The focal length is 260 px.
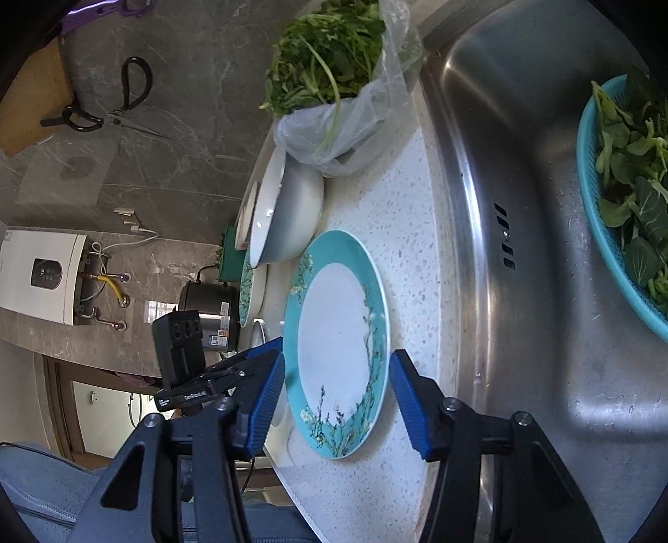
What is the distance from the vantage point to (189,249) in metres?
0.995

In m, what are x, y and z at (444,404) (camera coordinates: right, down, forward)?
(0.039, 0.041, 0.078)

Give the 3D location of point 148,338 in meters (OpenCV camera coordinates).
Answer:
(-0.794, 0.213, 0.861)

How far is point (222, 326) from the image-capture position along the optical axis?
80.2 centimetres

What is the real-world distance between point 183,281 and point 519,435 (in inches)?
45.98

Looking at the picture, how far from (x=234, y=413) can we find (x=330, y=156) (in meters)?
0.200

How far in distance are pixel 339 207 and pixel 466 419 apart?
23.0 cm

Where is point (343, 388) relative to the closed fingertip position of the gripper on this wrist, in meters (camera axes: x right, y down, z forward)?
(0.006, 0.045, 0.068)

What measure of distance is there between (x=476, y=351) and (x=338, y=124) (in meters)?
0.183

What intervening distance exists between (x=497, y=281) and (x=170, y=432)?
7.10 inches

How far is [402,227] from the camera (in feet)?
0.543

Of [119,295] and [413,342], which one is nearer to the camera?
[413,342]

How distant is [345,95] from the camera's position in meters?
0.163

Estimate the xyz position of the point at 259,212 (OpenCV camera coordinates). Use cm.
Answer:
(-11.3, -11.3, 35.9)

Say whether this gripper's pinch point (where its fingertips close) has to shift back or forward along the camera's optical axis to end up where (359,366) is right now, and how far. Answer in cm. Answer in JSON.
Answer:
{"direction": "forward", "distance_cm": 5.2}

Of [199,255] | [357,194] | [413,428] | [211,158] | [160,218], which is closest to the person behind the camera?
[413,428]

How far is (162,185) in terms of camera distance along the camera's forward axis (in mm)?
551

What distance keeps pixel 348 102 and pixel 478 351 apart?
7.49 inches

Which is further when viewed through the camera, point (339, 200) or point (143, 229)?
point (143, 229)

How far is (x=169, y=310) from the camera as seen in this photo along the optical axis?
3.045 ft

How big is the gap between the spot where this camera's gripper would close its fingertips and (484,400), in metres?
0.091

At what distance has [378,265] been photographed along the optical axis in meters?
0.186

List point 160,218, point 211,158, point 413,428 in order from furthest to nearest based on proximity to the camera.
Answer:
1. point 160,218
2. point 211,158
3. point 413,428

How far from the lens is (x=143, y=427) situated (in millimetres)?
58

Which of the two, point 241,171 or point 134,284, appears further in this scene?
point 134,284

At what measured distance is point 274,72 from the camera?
166 mm

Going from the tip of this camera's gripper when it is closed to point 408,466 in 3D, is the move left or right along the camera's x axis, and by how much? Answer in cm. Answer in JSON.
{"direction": "right", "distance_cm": 4.5}
